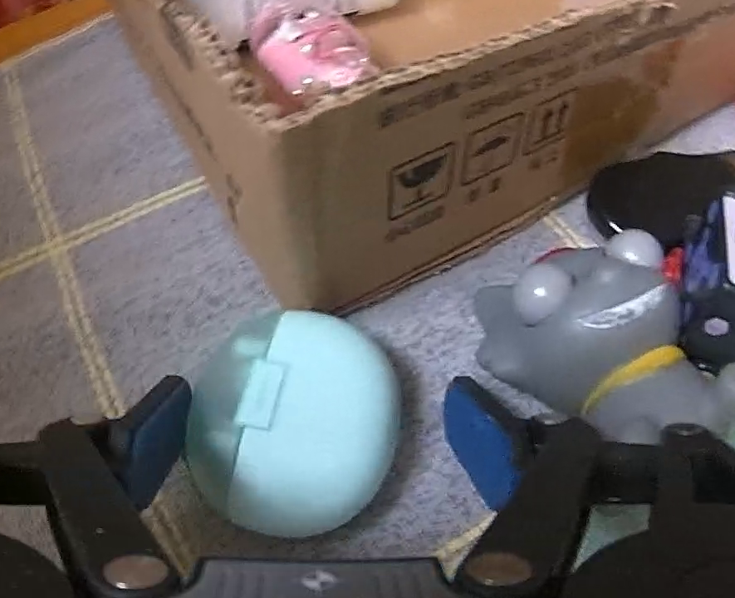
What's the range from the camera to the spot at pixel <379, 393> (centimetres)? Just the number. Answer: 14.6
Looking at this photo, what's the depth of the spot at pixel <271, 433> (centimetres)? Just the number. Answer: 13.8
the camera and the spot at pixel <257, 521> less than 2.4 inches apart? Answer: No.
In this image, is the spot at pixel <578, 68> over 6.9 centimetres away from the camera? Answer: Yes.
